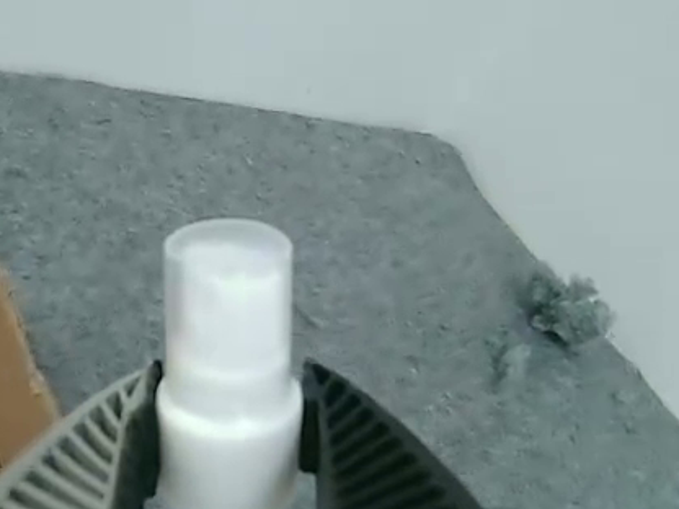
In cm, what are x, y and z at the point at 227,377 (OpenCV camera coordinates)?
(-1.7, 1.9, 11.3)

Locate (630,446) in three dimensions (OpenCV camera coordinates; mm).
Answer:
(229, 152, 600)

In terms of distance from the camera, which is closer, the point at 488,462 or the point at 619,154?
the point at 488,462

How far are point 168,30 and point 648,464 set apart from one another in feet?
1.677

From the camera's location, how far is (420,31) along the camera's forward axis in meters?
0.738

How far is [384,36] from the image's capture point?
2.351 ft

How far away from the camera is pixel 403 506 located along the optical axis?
9.5cm

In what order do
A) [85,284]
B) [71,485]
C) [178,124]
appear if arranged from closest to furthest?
1. [71,485]
2. [85,284]
3. [178,124]

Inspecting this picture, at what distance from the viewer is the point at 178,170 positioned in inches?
21.39

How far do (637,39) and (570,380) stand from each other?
31.6 cm

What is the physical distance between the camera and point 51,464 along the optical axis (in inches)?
3.87

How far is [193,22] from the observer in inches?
23.62

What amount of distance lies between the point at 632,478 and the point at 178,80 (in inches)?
19.01

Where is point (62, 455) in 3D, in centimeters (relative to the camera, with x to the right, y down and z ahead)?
(-3.8, 2.8, 9.8)

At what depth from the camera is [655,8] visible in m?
0.689

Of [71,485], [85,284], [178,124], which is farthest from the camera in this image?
[178,124]

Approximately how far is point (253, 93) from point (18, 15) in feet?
0.742

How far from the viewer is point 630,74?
70.8 centimetres

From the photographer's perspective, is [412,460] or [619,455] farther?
[619,455]

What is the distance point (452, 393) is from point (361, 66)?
352 mm

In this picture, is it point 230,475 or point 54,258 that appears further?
point 54,258

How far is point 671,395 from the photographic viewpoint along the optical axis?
0.684m

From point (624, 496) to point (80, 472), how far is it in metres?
0.533
